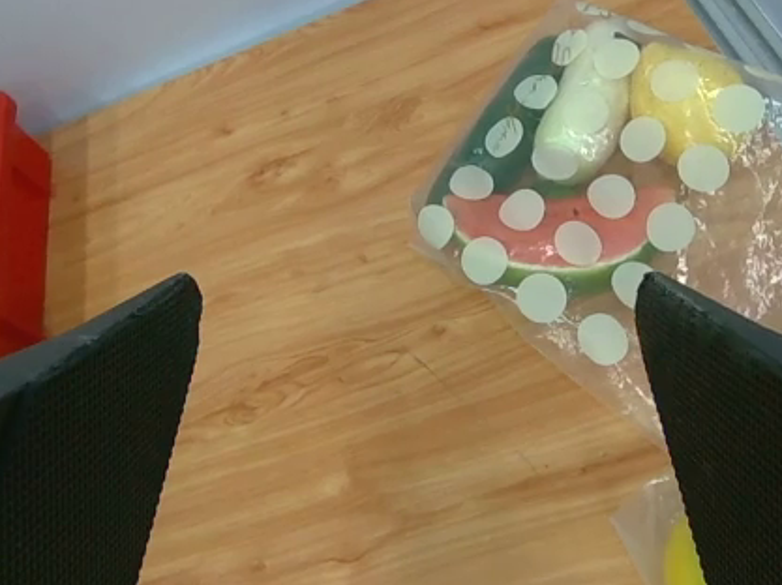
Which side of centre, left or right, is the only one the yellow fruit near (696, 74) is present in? right
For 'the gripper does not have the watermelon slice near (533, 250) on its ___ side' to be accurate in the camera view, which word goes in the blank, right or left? left
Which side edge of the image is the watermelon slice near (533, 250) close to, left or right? right
